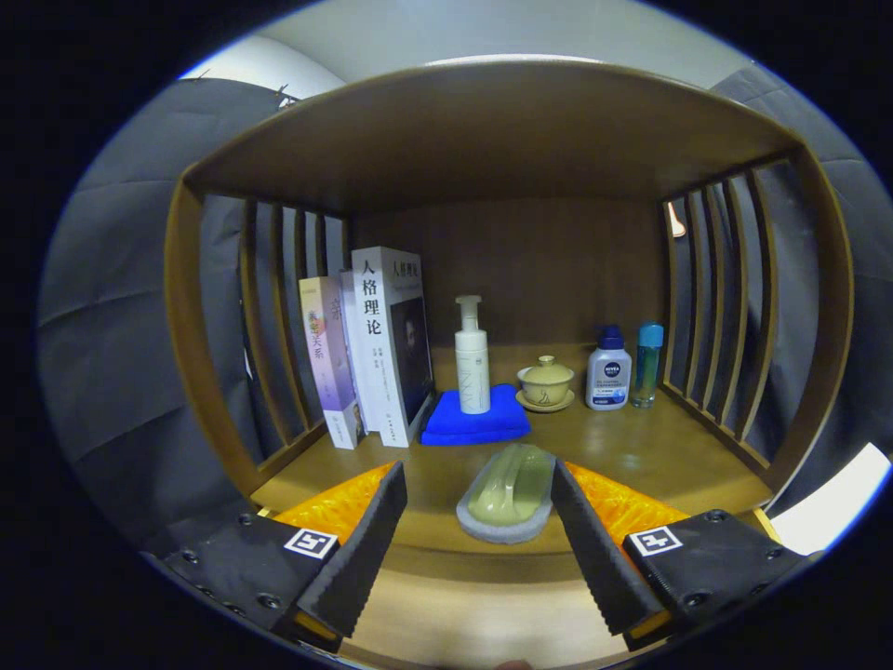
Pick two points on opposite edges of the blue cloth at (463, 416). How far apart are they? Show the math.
Real size ~ 12.4 cm
Edge pixels: (427, 421), (524, 410)
Size in pixels = sqrt((524 - 427)**2 + (421 - 410)**2) = 98 px
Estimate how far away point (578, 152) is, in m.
0.23
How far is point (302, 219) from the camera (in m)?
0.32
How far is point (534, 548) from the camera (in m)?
0.18
